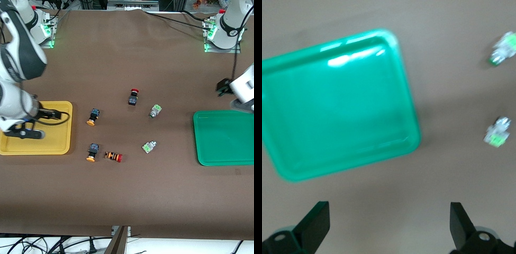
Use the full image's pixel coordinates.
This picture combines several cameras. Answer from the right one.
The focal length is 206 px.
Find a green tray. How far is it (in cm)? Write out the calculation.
Location: (409, 101)
Edge pixels: (310, 47), (344, 170)
Apparent size = sqrt((344 - 310)^2 + (170 - 47)^2) = 128 px
Real size: about 26.8 cm
Depth = focal length * real size / apparent size = 206 * 26.8 / 128 = 43.1 cm
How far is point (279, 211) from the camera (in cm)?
52.8
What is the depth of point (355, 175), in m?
0.51
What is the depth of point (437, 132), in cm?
48.2
